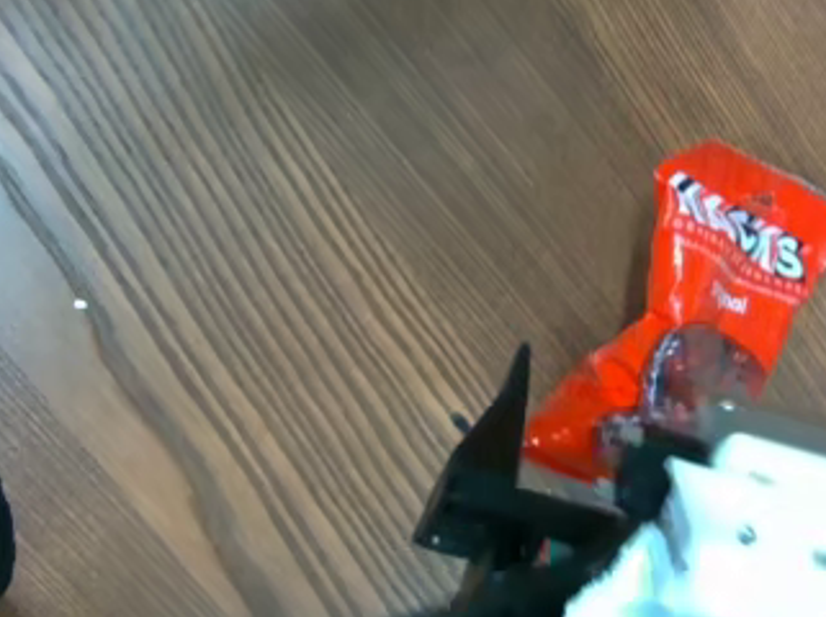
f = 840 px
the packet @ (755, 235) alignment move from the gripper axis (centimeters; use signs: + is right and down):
(13, 8)
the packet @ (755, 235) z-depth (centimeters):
34
